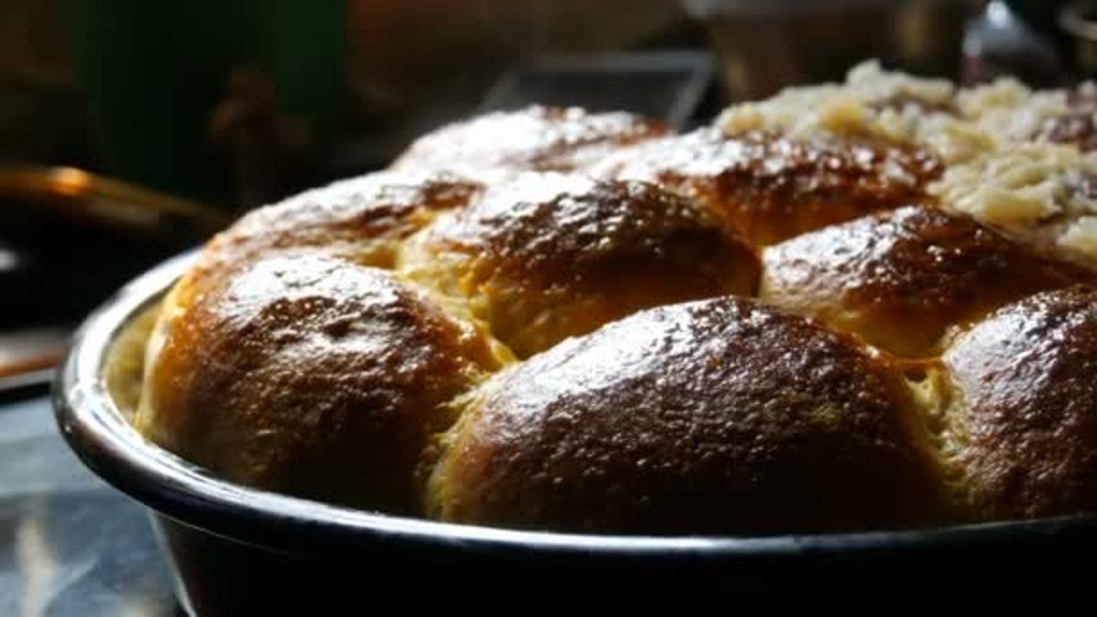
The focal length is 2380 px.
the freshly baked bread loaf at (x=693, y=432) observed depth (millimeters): 413
